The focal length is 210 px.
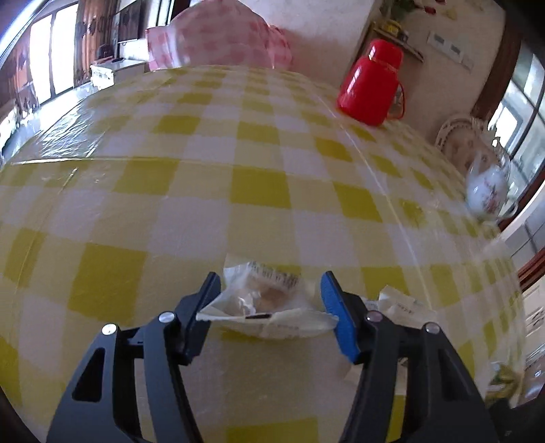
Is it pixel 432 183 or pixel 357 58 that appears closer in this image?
pixel 432 183

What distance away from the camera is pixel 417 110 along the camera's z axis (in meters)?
0.927

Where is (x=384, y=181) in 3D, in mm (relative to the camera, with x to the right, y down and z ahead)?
(172, -65, 283)

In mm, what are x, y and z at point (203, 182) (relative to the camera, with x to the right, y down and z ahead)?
(-64, -38, 185)

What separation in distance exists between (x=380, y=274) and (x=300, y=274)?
0.081m

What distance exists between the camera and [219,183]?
0.190 m

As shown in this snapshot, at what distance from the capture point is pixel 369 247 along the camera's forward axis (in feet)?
0.615

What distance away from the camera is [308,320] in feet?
0.279

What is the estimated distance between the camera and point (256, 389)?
0.094 meters

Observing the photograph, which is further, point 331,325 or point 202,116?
point 202,116

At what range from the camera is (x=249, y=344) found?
0.112 meters

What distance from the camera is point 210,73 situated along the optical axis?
0.446 m

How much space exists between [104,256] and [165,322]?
98 mm

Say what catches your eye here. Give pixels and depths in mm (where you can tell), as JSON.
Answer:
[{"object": "clear-and-white snack packet", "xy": [262, 303]}, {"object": "red thermos jug", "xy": [369, 85], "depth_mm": 387}, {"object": "white flowered teapot", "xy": [487, 190]}, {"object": "green packet", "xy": [503, 378]}, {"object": "pink checked chair cover", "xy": [218, 37]}]

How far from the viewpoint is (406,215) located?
243 mm

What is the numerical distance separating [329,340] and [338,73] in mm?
1210

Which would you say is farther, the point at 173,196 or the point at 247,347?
the point at 173,196

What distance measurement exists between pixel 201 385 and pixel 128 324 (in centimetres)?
5.8
